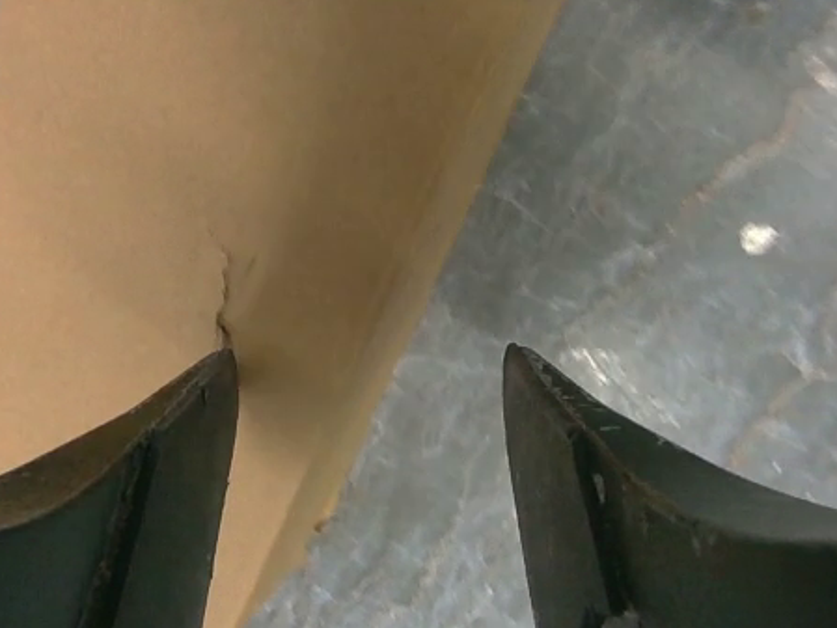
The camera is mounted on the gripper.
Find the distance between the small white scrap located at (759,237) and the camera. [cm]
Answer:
16.4 centimeters
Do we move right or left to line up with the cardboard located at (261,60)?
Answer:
Left
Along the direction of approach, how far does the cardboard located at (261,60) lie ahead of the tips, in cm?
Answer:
2.9 centimeters
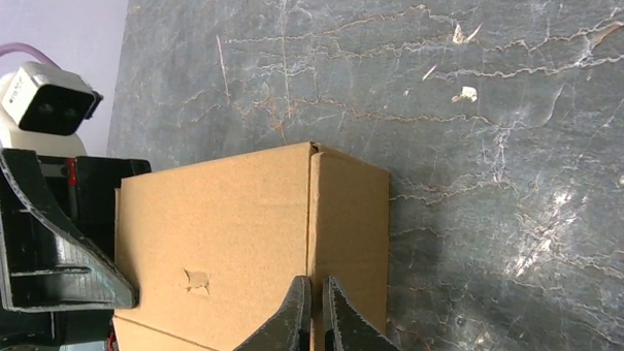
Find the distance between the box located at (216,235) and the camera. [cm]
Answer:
19.1 centimeters
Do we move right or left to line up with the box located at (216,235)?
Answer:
Left
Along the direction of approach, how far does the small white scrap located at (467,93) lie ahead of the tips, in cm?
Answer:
6.1 centimeters
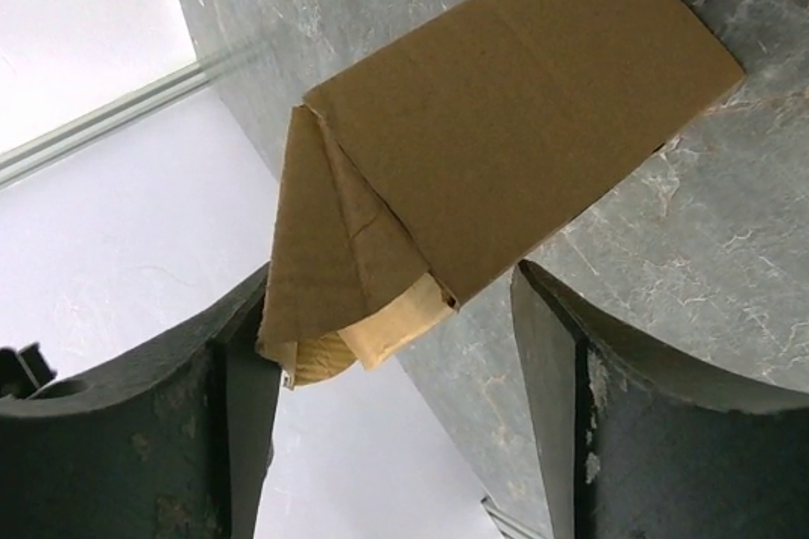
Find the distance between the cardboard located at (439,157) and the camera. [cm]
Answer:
11.9 centimeters
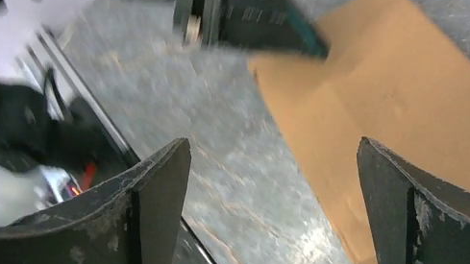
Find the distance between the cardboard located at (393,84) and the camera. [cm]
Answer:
26.4 centimeters
